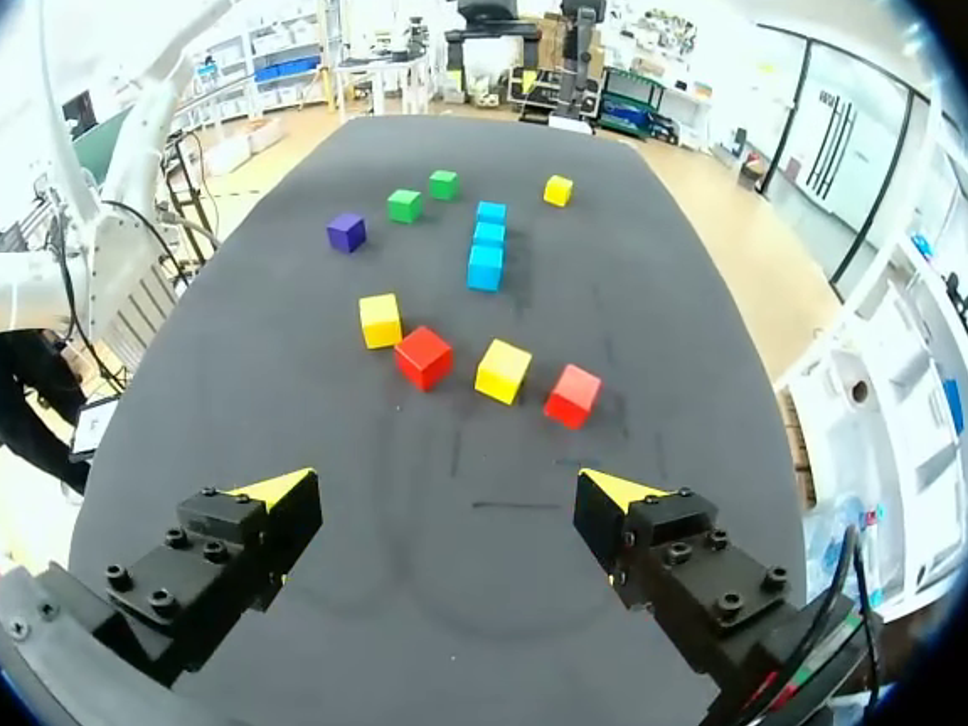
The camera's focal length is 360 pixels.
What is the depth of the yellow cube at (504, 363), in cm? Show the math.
Actual span ≈ 4.1 cm
Edges: (490, 396), (513, 346)
Span in pixels = √((513 - 490)² + (396 - 346)²) = 55 px
Depth = focal length · actual span / span in pixels = 360 · 4.1 / 55 = 26.8 cm
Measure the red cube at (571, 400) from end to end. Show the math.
Actual span ≈ 4.1 cm
Edges: (561, 422), (586, 372)
Span in pixels = √((586 - 561)² + (422 - 372)²) = 56 px
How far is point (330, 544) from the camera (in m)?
0.19
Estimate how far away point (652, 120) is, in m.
3.17
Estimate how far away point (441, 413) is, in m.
0.26
